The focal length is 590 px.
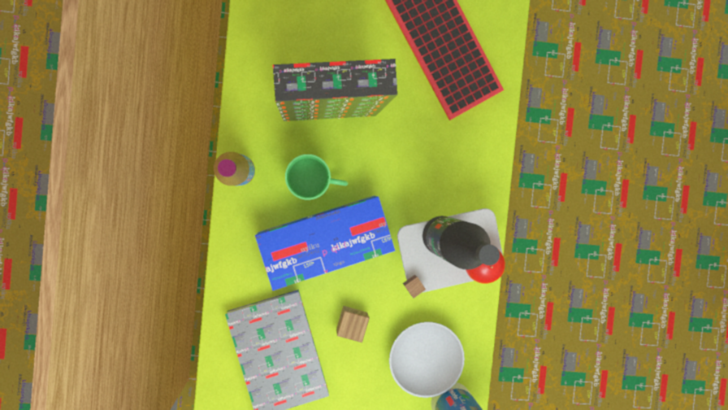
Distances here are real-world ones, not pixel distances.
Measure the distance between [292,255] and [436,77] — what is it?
464 millimetres

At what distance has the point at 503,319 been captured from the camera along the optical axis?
6.670 feet

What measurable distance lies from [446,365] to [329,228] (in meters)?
0.387

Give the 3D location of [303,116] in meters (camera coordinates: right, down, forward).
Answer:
(-0.116, -0.170, 1.141)

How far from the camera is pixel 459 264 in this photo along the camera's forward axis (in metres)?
0.933

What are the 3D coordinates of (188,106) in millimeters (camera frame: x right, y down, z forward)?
(-458, -255, 1546)

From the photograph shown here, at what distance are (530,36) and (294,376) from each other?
4.614 feet

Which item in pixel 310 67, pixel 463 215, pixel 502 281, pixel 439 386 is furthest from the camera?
pixel 502 281

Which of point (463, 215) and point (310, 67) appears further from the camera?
point (463, 215)

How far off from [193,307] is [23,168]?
688 millimetres

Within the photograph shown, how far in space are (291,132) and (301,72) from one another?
31.2cm

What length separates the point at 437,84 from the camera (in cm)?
121.2

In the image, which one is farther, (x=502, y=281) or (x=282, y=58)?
(x=502, y=281)

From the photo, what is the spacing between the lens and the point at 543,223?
2033 mm

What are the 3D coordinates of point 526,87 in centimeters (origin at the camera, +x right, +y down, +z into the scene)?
(55.2, -39.8, 200.8)

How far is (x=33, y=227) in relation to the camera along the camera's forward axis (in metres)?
1.879

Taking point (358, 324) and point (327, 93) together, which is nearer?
point (327, 93)

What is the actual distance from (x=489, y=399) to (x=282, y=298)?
1.147m

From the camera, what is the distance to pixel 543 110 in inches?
79.40

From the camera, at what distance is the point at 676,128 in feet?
6.769

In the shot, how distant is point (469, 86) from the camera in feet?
3.999

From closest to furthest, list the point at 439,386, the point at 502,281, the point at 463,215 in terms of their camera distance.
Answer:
the point at 463,215 → the point at 439,386 → the point at 502,281

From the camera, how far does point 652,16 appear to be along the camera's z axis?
2039 mm
